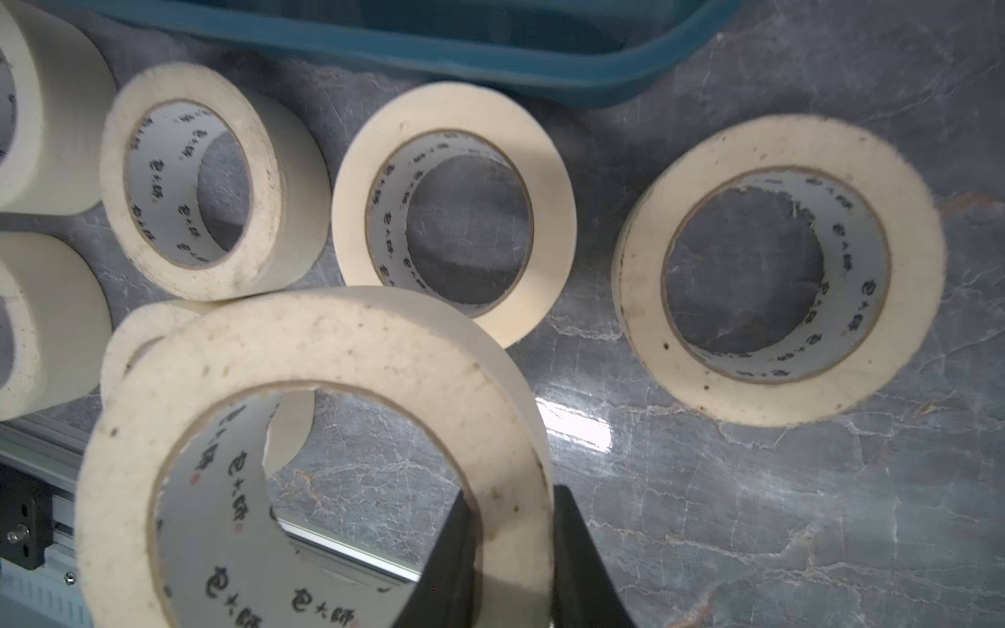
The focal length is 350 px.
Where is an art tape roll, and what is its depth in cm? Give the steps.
Pixel: (849, 181)
Opposite edges: (700, 144), (863, 397)
Size in the image = sqrt((863 - 700)**2 + (397 - 144)**2) = 301 px
Real size ~ 11.4 cm
Distance from the camera = focal length * real size / size in the image = 350 * 11.4 / 301 = 13.3 cm
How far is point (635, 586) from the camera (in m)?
0.207
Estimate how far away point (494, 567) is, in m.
0.074
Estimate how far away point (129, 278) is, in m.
0.246
